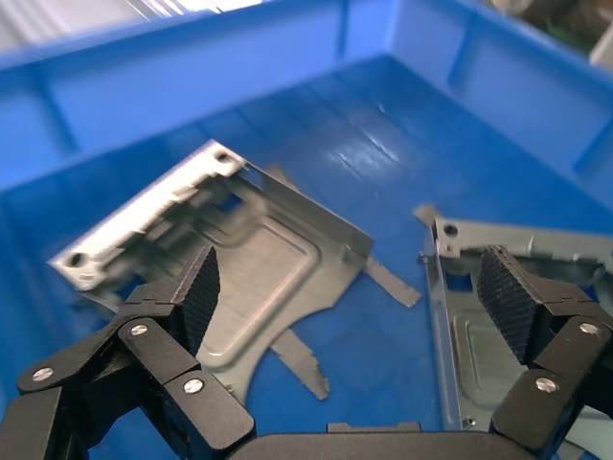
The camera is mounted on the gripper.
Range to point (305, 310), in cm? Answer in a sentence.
Point (305, 310) is at a depth of 22.3 centimetres.
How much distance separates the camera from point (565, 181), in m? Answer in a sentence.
From the viewpoint of this photo, point (565, 181) is 0.299 metres away.
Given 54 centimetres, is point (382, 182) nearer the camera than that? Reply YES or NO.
YES
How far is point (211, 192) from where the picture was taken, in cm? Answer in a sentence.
The z-distance from the camera to point (211, 192) is 26.5 centimetres.
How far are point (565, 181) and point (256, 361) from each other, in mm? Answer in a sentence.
The distance from point (565, 181) to point (256, 361) is 256 millimetres.
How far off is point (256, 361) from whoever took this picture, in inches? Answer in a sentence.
From the viewpoint of this photo, point (256, 361) is 8.0 inches away.
